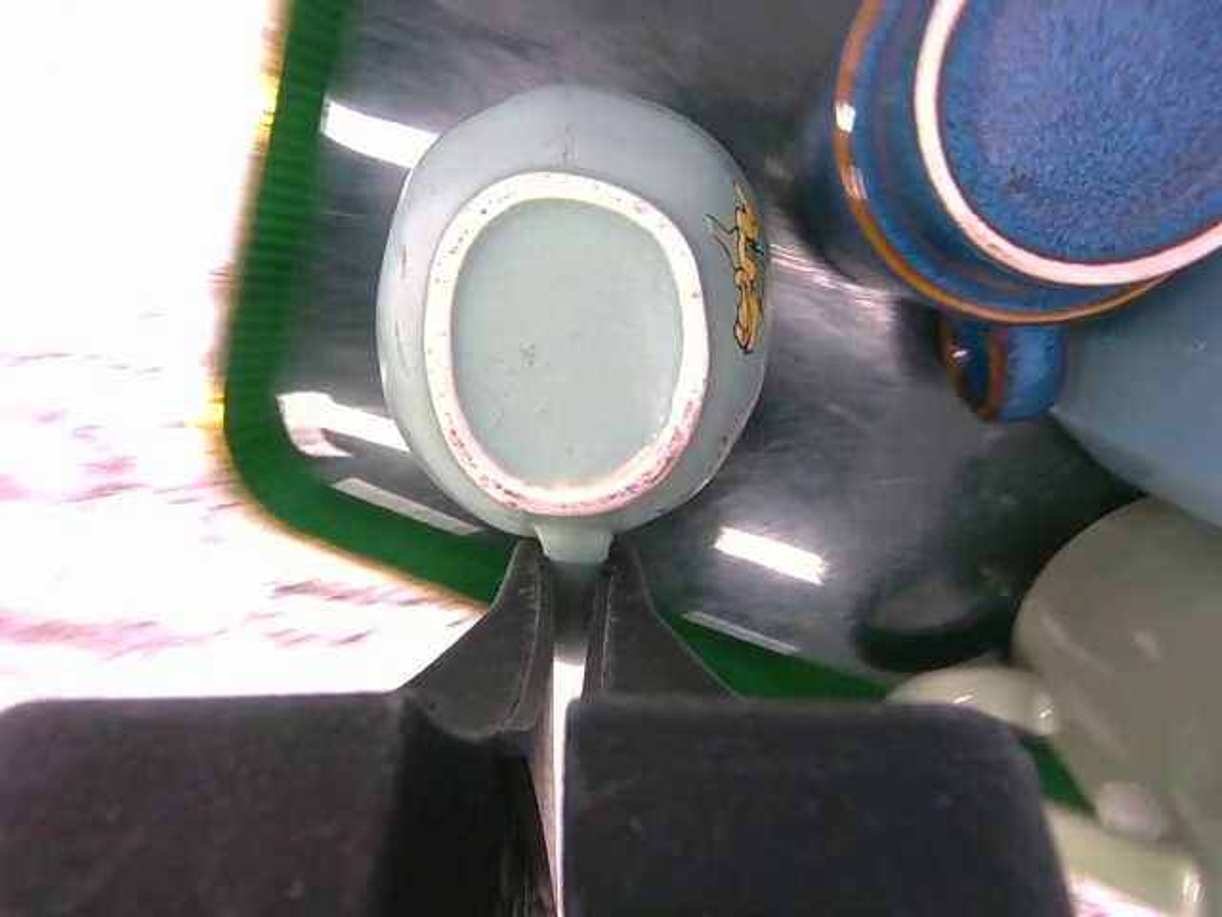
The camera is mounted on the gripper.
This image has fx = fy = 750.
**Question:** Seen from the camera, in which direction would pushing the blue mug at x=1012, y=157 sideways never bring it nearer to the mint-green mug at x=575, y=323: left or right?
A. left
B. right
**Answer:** B

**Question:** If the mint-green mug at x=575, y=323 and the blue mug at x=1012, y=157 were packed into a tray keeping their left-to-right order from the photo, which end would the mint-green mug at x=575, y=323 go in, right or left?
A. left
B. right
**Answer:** A

